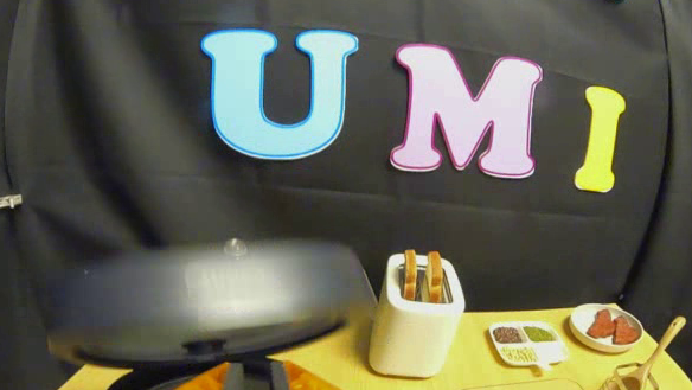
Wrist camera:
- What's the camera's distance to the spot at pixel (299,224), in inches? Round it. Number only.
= 31
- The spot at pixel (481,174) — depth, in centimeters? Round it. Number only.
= 81
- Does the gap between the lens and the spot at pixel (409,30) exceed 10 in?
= Yes
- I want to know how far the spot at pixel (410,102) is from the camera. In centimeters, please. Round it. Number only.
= 77
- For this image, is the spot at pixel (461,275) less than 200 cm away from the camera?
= Yes
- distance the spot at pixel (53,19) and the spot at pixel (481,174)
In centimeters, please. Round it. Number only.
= 110
